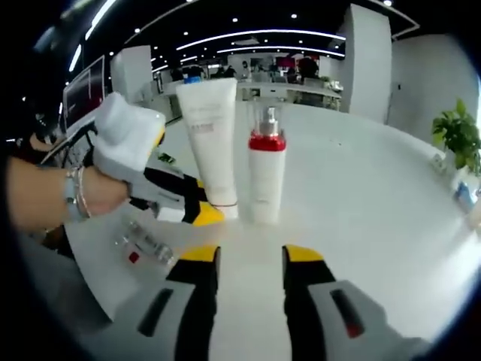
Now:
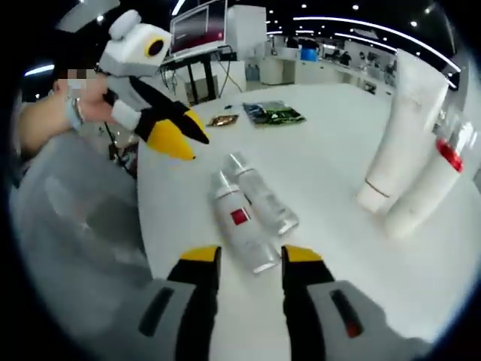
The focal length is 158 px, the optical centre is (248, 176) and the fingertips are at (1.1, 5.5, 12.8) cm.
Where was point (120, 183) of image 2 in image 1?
[65, 267]
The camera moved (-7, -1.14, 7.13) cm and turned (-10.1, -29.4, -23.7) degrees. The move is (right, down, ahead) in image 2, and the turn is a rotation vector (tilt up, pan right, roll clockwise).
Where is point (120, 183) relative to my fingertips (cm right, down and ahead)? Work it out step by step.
In image 1: (65, 267)
Lens distortion: too large to triangulate
Estimated depth: about 19.9 cm
Right of the camera: about -21.3 cm
Down from the camera: about 1.2 cm
From the fingertips = (right, down, depth) - fingertips = (-21.3, 1.2, 19.9) - (1.1, 5.5, 12.8) = (-22.4, -4.3, 7.1) cm
Between the fingers? no
